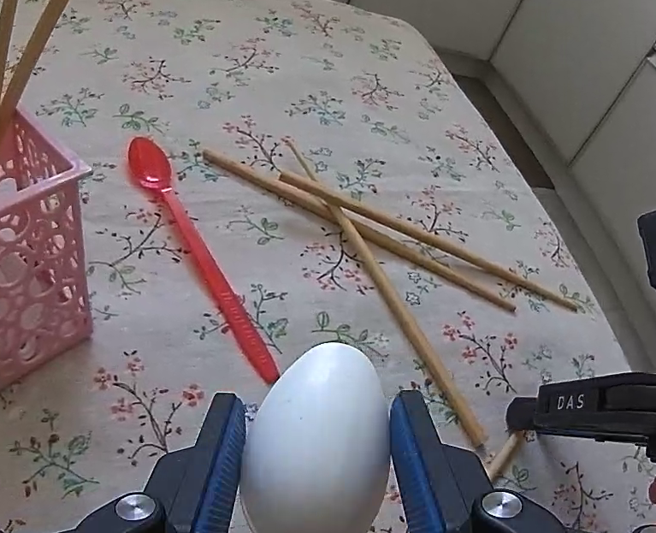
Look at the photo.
Is the spot at pixel (81, 55) further back in the scene than the spot at pixel (345, 441)? Answer in JSON. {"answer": true}
Verify: the spot at pixel (278, 427) has smaller depth from the camera than the spot at pixel (28, 515). Answer in JSON. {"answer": true}
Need the farther of the spot at pixel (410, 44) and the spot at pixel (519, 523) from the camera. Answer in JSON. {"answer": "spot at pixel (410, 44)"}
Please give distance of the spot at pixel (278, 427) from the spot at pixel (504, 45). Use inches. Answer in JSON. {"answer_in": 50.0}
The spot at pixel (504, 45) — depth in inches? Answer in JSON. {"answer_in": 45.5}
Checking: how far is the spot at pixel (345, 441) from the spot at pixel (519, 523) in inches? Answer in JSON. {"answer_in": 1.8}
